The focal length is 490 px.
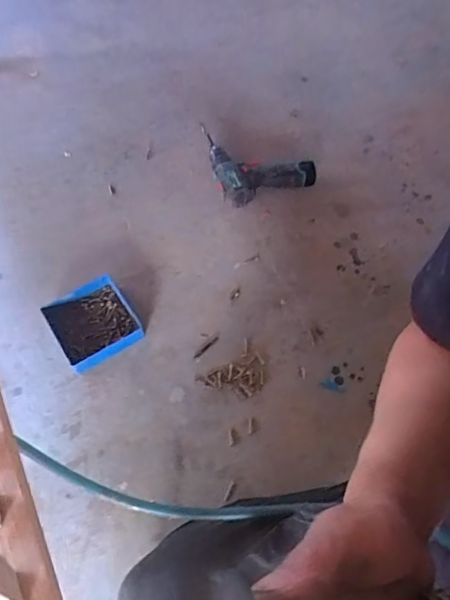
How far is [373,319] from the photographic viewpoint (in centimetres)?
89.3

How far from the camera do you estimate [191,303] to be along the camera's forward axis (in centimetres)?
92.1

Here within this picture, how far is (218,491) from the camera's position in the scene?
765mm

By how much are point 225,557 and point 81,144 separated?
0.946 meters

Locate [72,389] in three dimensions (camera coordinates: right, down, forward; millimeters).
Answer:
(-262, 154, 845)

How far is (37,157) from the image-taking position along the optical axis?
1097 millimetres

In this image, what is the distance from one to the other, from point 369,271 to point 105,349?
0.514 meters

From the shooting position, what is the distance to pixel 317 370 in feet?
2.822

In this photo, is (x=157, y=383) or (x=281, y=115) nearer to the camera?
(x=157, y=383)

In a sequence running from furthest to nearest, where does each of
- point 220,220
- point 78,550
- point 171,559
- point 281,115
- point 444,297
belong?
1. point 281,115
2. point 220,220
3. point 78,550
4. point 171,559
5. point 444,297

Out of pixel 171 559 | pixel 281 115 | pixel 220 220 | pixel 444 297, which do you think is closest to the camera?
pixel 444 297

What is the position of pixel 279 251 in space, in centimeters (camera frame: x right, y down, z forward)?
(10.9, -9.6, 97.8)

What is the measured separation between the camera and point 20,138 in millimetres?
1135

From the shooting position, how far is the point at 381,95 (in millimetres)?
1150

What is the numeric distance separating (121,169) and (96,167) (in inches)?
2.32

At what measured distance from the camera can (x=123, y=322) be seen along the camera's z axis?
90.4cm

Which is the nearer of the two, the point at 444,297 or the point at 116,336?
the point at 444,297

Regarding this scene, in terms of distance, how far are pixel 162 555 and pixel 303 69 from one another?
106.7cm

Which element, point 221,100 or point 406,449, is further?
point 221,100

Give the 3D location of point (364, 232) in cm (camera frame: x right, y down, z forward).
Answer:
(27.8, -13.5, 98.8)

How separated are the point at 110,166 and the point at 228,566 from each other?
0.859 metres

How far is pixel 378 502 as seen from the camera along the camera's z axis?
0.918ft

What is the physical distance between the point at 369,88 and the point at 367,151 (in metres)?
0.192
